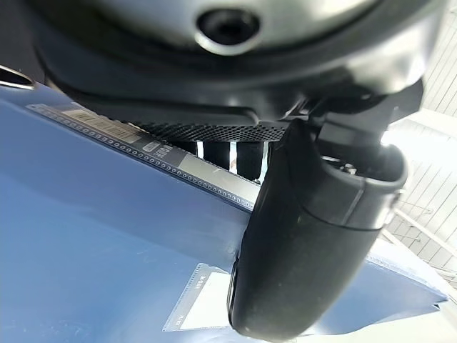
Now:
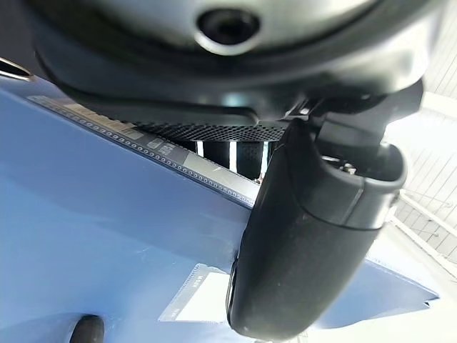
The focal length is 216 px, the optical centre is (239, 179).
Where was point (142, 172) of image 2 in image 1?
[115, 225]
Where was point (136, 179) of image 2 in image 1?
[111, 231]
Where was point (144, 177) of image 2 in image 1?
[117, 229]
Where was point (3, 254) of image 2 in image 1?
out of view
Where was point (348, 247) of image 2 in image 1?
on the gripper
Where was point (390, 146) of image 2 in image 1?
on the gripper
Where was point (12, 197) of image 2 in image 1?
out of view
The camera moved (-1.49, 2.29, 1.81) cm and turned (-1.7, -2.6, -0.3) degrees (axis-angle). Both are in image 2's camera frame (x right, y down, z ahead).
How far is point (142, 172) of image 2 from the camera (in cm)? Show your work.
Same point in image 1: (115, 225)
Lens distortion: small
With the camera's turn undone = (115, 225) rotated by (1.7, 2.6, 0.3) degrees = (128, 217)
Disparity in y = 217 - 172 = 45 px
Pixels from centre = 217 - 179 = 38 px
Depth = (focal length × move down - pixels from centre × move ahead) / disparity = (216 × 2.29 - 38 × 1.81) / 45 = (494.64 - 68.78) / 45 = 425.86 / 45 = 9.5 cm
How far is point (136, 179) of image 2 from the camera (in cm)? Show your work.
Same point in image 1: (111, 231)
Lens distortion: small
With the camera's turn undone = (111, 231) rotated by (1.7, 2.6, 0.3) degrees = (124, 222)
Disparity in y = 222 - 179 = 43 px
Pixels from centre = 222 - 179 = 43 px
Depth = (focal length × move down - pixels from centre × move ahead) / disparity = (216 × 2.29 - 43 × 1.81) / 43 = (494.64 - 77.83) / 43 = 416.81 / 43 = 9.7 cm
